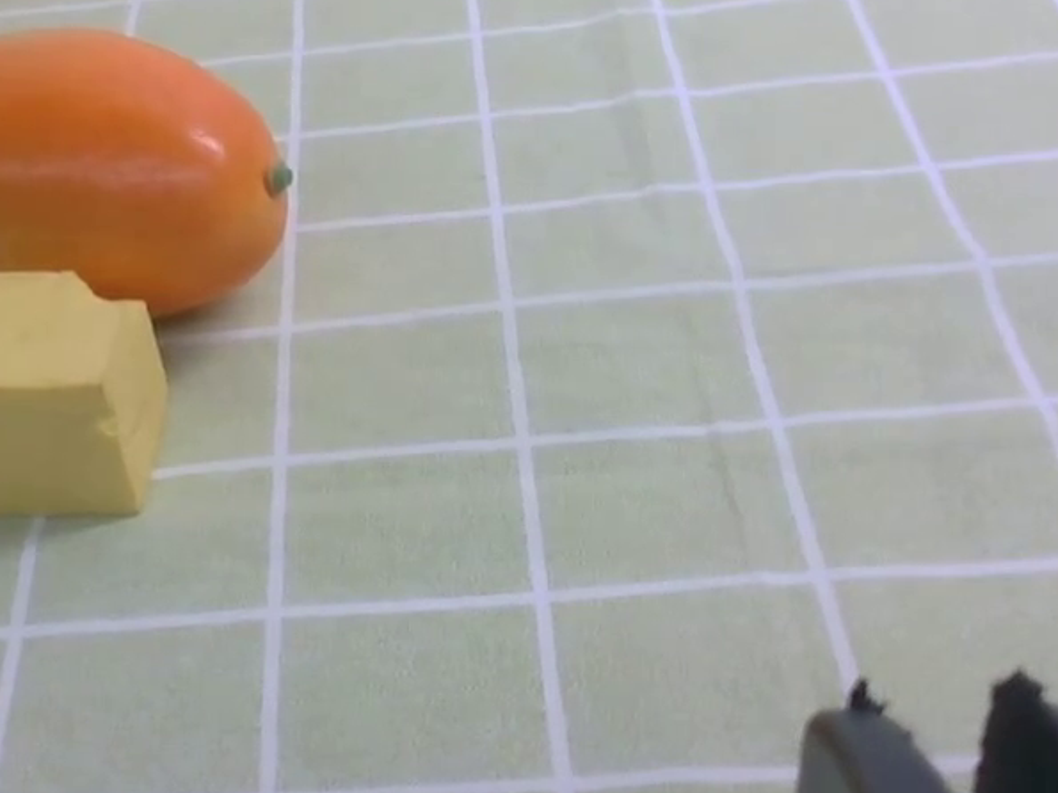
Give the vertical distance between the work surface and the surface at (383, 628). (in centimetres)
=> Its height is 0cm.
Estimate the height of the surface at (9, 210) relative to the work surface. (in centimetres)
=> Its height is 4cm.
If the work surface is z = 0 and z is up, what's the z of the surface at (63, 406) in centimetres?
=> It's 3cm up.
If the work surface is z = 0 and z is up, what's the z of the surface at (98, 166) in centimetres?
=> Its height is 4cm.
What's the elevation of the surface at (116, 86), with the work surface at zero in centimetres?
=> Its height is 5cm.
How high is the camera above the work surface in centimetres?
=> The camera is at 22cm.
